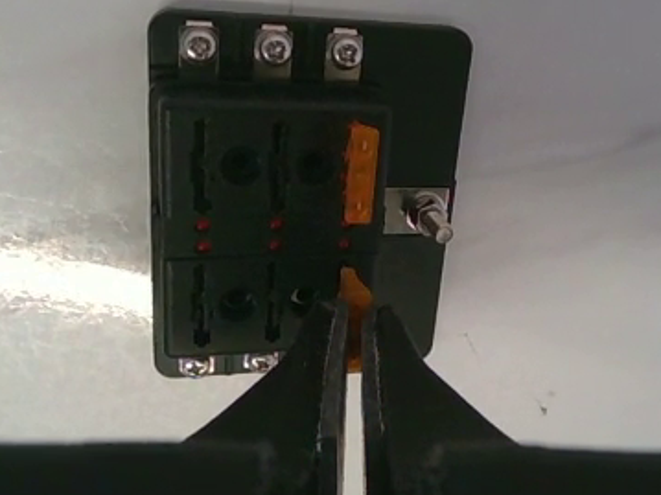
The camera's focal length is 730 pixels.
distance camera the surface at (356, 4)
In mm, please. 157 mm
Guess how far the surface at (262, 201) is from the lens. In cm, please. 15 cm
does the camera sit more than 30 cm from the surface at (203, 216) no
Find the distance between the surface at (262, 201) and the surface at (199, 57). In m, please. 0.03 m
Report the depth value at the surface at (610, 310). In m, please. 0.20 m
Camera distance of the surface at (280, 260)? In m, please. 0.15 m
